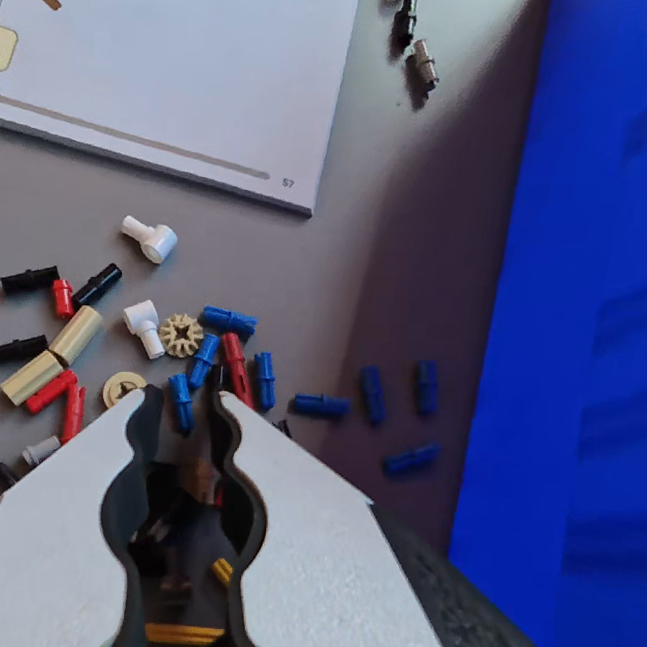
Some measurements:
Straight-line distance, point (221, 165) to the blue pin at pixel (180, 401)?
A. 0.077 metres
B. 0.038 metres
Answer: A
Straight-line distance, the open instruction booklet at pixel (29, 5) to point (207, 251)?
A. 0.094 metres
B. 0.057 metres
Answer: A
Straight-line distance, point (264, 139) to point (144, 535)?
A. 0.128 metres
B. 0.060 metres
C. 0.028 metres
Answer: A
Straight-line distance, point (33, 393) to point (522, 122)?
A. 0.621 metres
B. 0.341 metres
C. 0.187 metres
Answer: C
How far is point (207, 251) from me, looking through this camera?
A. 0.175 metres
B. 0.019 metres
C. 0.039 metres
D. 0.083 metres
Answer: A
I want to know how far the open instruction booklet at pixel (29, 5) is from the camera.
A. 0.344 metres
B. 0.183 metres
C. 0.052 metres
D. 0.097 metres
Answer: B
